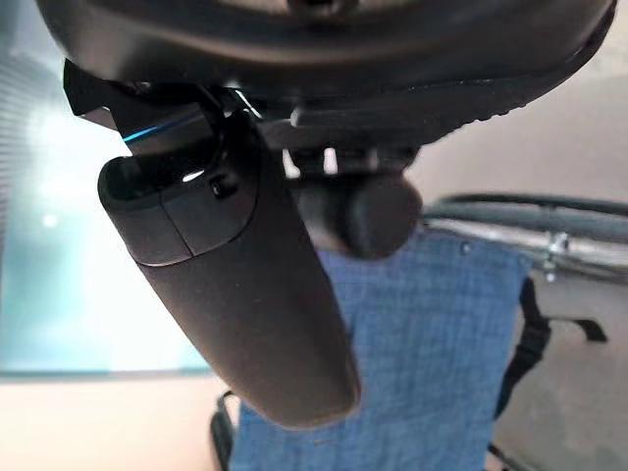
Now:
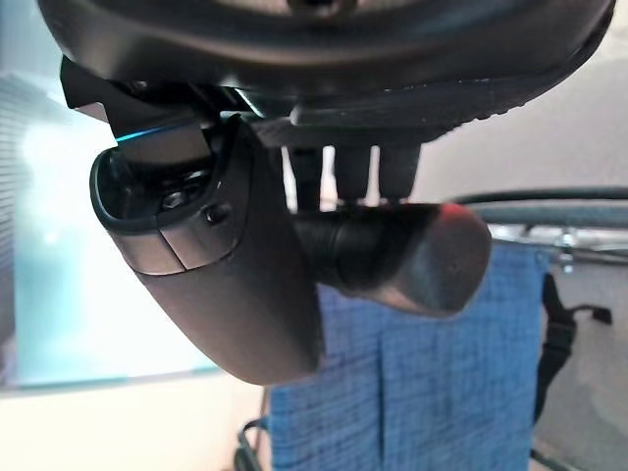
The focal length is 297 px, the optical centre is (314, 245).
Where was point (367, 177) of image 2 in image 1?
moved
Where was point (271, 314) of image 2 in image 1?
on the gripper
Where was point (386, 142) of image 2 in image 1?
on the gripper
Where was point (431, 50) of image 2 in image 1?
on the gripper
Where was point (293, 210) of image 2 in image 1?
hidden
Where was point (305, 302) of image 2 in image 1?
on the gripper
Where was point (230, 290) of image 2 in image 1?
on the gripper
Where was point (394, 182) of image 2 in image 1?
moved
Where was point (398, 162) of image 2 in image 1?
on the gripper
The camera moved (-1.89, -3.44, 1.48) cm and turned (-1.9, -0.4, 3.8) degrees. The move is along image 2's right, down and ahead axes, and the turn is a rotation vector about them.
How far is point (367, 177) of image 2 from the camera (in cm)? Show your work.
Match in image 1: it moved, so can't triangulate
Depth by eye: about 12.7 cm
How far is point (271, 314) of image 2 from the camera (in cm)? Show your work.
Match in image 1: it moves with the camera, so can't triangulate
Depth by eye: about 7.5 cm
